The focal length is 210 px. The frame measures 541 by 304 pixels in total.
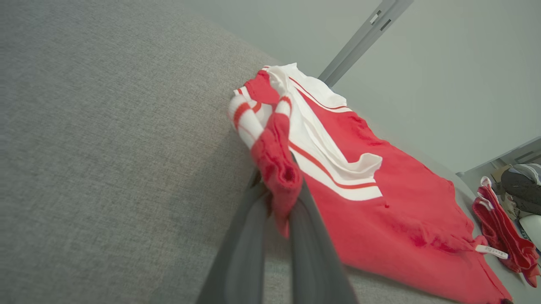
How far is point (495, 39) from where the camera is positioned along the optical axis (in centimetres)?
54.7

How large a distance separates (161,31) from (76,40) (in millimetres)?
82

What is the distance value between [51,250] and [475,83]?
1009 millimetres

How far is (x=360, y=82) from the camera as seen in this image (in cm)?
68.5

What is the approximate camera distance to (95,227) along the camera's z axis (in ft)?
0.337

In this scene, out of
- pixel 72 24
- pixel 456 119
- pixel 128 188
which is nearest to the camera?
pixel 128 188

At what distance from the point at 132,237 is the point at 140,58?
0.151 metres

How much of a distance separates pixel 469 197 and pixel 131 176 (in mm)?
631

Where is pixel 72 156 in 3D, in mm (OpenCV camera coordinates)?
(-114, 6, 113)

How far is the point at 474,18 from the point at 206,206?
798 mm

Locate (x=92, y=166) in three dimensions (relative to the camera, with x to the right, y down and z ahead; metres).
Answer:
(-0.104, 0.013, 0.116)

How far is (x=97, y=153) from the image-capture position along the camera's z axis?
0.120 meters

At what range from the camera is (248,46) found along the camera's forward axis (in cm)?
30.0

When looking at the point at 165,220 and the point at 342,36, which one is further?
the point at 342,36

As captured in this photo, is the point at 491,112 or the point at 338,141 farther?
the point at 491,112

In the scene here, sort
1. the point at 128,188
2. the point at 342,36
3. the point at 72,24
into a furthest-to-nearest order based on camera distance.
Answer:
the point at 342,36 > the point at 72,24 > the point at 128,188

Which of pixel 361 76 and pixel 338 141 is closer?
pixel 338 141

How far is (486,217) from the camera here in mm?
367

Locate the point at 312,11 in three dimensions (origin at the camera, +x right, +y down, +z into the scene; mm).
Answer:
(112, -365, 550)

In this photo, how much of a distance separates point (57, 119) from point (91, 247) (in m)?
0.081

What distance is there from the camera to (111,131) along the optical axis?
0.131 meters

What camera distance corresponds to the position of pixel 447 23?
53.1 centimetres

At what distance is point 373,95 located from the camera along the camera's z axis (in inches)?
28.29
